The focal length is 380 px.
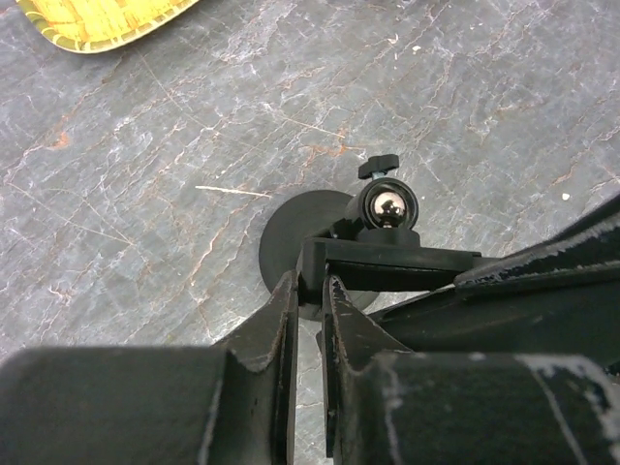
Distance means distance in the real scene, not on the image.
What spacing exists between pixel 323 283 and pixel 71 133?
33.4cm

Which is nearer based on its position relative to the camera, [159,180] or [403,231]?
[403,231]

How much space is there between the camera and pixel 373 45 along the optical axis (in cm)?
37.7

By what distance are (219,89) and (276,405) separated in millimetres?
345

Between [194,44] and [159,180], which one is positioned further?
[194,44]

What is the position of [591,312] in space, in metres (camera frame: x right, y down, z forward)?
(0.056, 0.016, 0.076)

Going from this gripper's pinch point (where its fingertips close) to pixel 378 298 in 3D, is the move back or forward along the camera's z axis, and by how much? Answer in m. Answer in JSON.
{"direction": "forward", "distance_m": 0.178}

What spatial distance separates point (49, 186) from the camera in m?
0.338

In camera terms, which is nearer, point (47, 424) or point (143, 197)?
point (47, 424)

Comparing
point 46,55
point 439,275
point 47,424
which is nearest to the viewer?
point 47,424

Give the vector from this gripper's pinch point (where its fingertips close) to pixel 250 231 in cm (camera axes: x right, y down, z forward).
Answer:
(-5.6, -2.1, 18.8)

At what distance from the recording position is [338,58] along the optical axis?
0.373 meters

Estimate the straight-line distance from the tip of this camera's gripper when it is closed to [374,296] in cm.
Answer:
18.5

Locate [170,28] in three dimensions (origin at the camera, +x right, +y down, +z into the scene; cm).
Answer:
(-14.4, -20.3, 37.3)

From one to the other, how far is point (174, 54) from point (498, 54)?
0.323 metres

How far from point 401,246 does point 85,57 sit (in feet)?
1.251

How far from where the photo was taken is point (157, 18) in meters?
0.334

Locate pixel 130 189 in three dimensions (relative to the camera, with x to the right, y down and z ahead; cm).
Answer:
(-16.7, -4.0, 34.0)

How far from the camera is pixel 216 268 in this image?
1.081ft

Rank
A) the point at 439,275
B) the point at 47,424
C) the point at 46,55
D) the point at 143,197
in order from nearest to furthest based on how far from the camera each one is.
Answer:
the point at 47,424 → the point at 439,275 → the point at 143,197 → the point at 46,55

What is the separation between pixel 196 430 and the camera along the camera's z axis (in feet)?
0.117

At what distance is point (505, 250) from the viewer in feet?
1.121

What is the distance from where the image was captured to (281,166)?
0.350 meters

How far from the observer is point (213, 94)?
361 millimetres

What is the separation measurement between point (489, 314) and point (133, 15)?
0.414m

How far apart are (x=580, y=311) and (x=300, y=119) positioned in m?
0.316

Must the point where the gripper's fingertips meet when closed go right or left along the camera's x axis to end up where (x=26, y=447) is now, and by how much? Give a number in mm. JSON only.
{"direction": "left", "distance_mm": 21}
